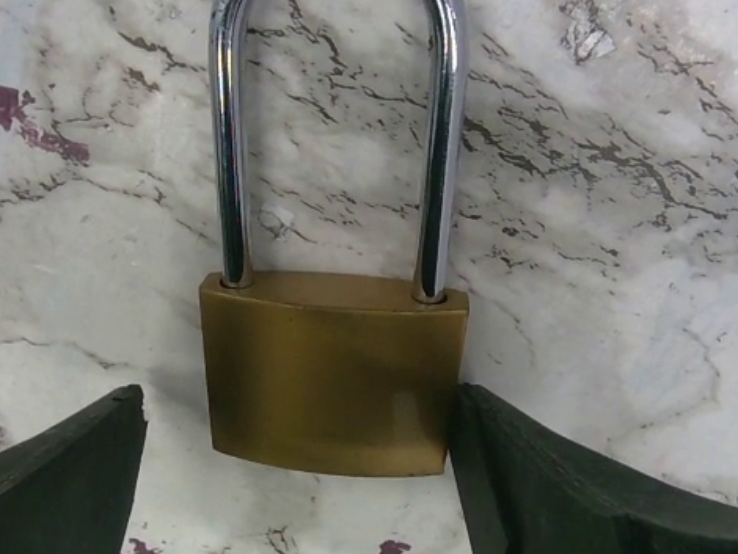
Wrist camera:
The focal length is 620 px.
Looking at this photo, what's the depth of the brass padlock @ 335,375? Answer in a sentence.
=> The distance from the camera to the brass padlock @ 335,375 is 0.131 metres.
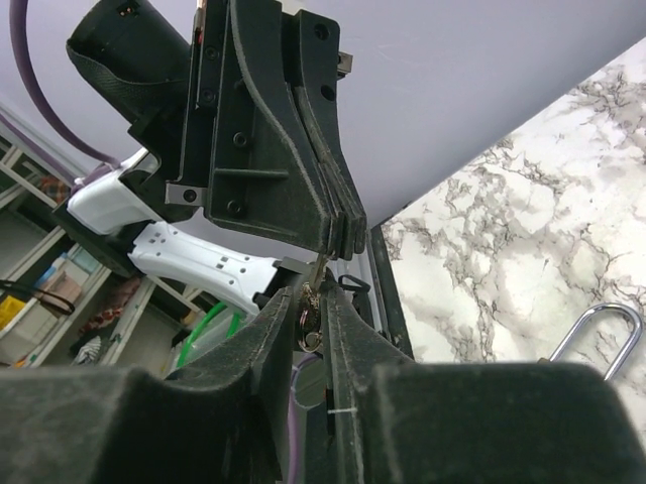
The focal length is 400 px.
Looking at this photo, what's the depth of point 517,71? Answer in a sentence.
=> The distance from the camera to point 517,71 is 0.594 metres.
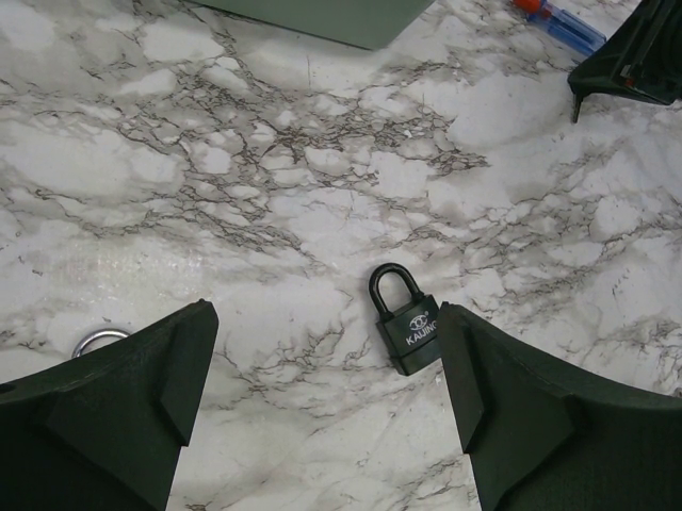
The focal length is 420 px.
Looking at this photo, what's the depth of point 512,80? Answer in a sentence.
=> The distance from the camera to point 512,80 is 0.427 metres.
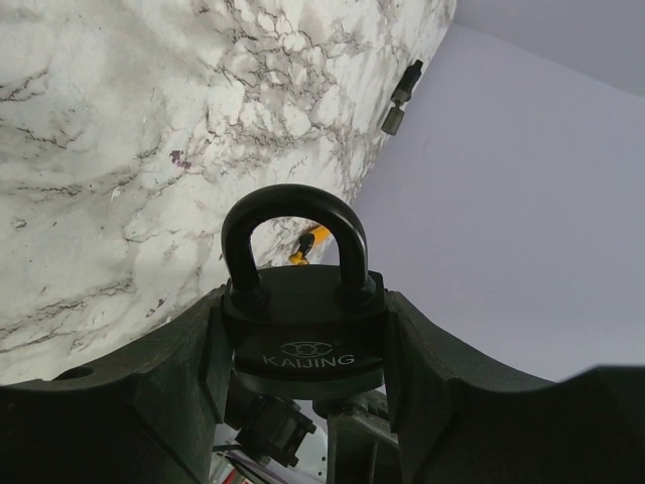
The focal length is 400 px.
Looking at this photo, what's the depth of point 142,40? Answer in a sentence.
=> The distance from the camera to point 142,40 is 0.188 metres.
